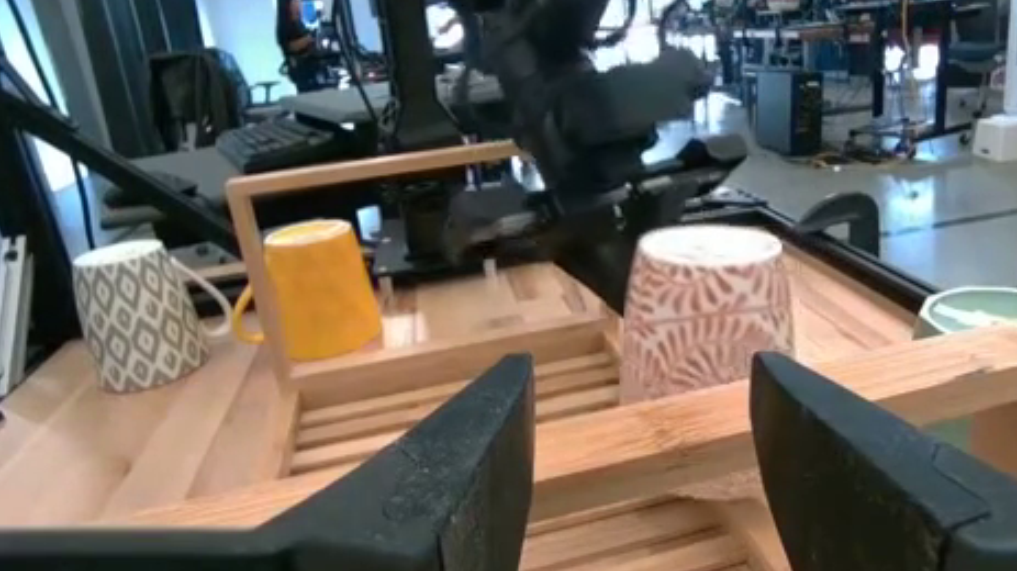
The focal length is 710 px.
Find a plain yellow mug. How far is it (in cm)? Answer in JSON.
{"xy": [328, 304], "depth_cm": 58.6}
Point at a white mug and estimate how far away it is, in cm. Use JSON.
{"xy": [146, 337], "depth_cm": 56.0}
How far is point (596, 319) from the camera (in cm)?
55.2
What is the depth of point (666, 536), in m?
0.339
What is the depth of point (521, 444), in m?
0.091
